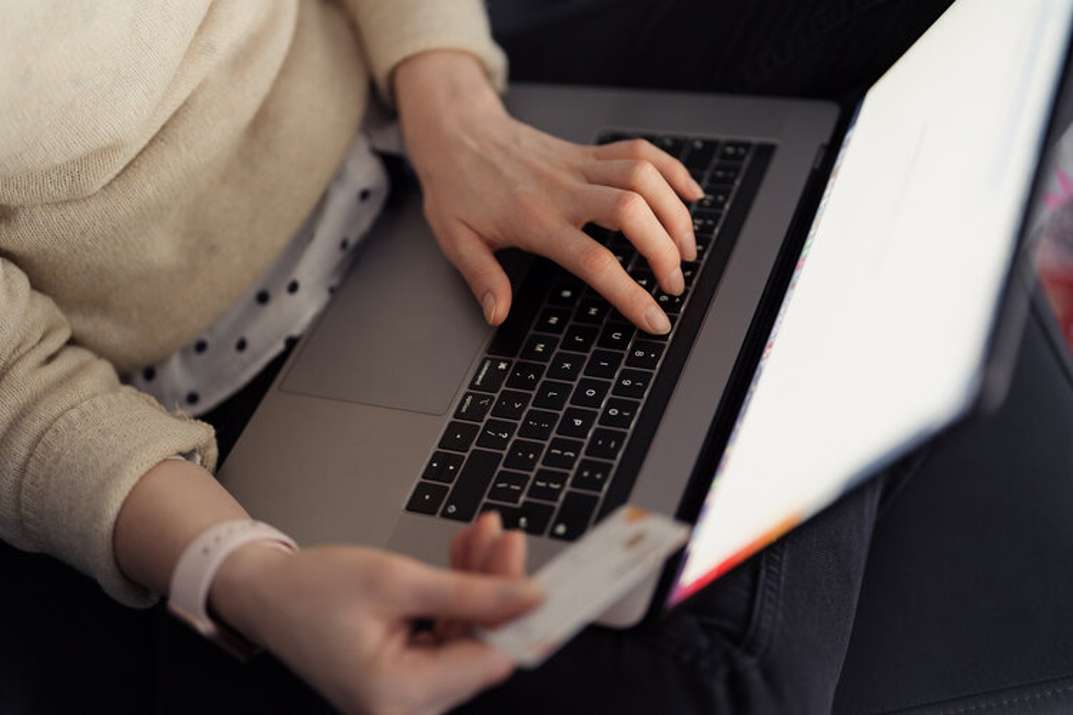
(1) What's the depth of the silver laptop body in this frame? Answer in inches. A rough figure will do.
Solution: 32
(2) Next: the credit card or the laptop keyboard, which is closer to the camera?
Solution: credit card
(3) Estimate the actual length of the credit card. Answer in inches. A rough figure will do.
Solution: 3
(4) Give the depth of the sweater cuff at <102, 478> relative to the camera. Answer in inches. A rough figure will do.
Solution: 28
